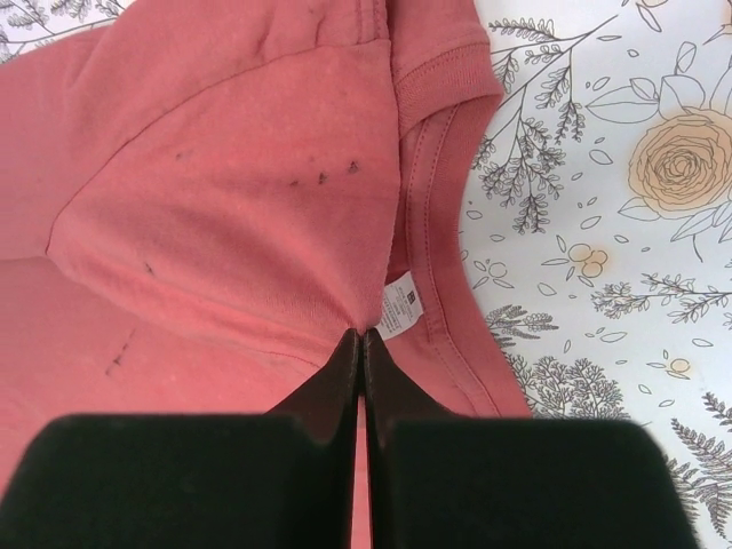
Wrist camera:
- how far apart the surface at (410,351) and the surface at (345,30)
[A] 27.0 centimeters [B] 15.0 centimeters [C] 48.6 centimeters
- B
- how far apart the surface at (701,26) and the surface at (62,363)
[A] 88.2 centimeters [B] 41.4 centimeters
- B
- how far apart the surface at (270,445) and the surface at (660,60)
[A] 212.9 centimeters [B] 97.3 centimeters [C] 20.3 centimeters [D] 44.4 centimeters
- C
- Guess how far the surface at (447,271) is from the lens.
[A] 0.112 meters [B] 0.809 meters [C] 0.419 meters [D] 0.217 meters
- D
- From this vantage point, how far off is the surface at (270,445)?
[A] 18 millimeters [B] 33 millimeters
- B
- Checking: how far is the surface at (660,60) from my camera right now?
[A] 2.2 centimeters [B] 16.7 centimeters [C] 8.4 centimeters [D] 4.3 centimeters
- B
